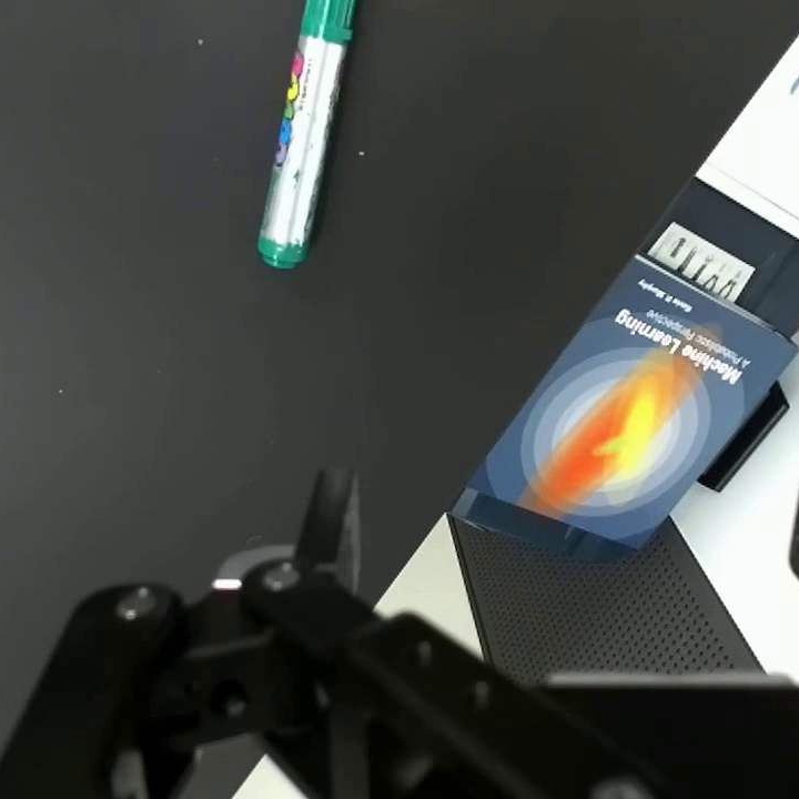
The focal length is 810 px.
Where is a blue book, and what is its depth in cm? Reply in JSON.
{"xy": [668, 367], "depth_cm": 67.8}
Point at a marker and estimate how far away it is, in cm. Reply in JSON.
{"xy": [303, 140], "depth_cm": 29.7}
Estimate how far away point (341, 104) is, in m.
0.310
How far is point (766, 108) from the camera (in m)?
0.550
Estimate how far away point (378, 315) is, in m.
0.359
